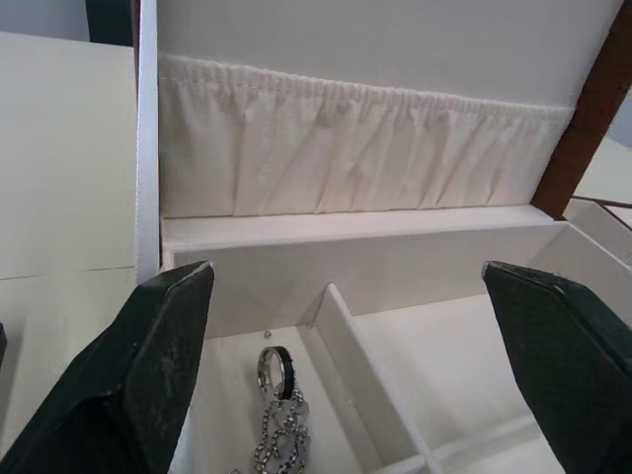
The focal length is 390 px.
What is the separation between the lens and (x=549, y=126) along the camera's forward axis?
218 millimetres

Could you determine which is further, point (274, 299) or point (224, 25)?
point (274, 299)

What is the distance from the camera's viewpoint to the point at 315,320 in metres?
0.186

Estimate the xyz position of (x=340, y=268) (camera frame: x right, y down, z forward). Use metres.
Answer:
(0.010, 0.014, 0.173)

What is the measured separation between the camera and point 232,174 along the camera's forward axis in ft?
0.522

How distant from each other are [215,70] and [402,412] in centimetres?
13.9

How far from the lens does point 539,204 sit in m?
0.242

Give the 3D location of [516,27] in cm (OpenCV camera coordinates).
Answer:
(9.5, -9.9, 18.4)

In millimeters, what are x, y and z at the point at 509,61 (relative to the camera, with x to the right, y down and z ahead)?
(94, -85, 190)

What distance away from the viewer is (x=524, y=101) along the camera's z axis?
0.205 meters

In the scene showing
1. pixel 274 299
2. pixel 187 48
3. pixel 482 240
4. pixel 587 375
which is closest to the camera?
pixel 587 375

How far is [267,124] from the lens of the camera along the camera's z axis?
155 mm

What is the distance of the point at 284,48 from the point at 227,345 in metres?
0.122

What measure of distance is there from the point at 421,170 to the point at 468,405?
112mm

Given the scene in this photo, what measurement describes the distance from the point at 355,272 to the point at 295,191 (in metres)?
0.046

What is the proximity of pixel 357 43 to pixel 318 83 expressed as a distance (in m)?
0.023

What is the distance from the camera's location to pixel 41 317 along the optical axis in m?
0.179

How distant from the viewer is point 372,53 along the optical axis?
16.2 cm

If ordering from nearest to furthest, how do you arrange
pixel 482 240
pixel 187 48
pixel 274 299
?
pixel 187 48 → pixel 274 299 → pixel 482 240

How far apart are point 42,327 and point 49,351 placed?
0.014m

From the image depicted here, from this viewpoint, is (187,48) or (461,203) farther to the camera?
(461,203)

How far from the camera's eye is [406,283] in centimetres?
19.8

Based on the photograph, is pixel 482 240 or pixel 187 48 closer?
pixel 187 48
